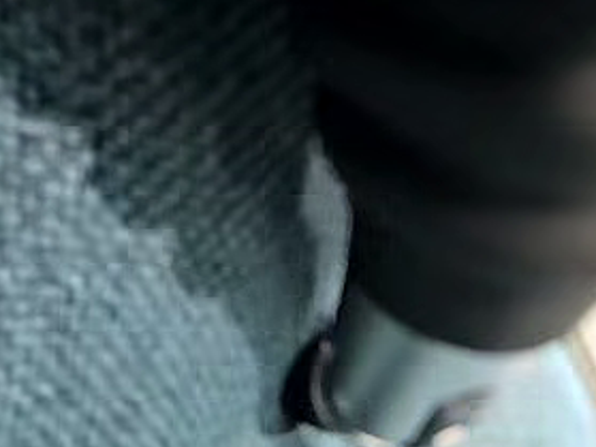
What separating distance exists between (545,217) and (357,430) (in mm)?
45

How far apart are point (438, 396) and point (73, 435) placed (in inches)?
1.82

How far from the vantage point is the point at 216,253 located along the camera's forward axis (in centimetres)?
8.5

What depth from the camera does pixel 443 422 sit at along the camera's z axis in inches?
3.62

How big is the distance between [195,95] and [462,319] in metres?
0.041

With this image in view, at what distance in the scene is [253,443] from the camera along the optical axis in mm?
91

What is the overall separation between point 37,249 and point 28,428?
0.021 metres

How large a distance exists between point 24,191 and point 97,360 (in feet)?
0.071

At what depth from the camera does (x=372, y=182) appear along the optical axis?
0.239ft

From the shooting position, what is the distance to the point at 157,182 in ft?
0.259

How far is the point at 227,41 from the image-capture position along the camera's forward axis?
0.270ft

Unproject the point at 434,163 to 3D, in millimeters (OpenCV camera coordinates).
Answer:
(13, -6, 66)

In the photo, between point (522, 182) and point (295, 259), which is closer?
point (522, 182)

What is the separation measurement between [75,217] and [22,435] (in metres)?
0.026

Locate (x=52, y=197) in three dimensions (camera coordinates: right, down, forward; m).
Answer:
(-0.027, -0.003, 0.072)

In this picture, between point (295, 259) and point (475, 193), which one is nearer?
point (475, 193)

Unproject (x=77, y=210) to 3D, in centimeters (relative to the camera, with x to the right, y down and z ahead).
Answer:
(-2.5, -0.2, 7.3)

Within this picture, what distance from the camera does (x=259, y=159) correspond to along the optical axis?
0.285ft

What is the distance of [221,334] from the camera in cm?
8.6

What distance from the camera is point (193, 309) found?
83mm

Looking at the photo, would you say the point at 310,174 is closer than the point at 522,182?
No
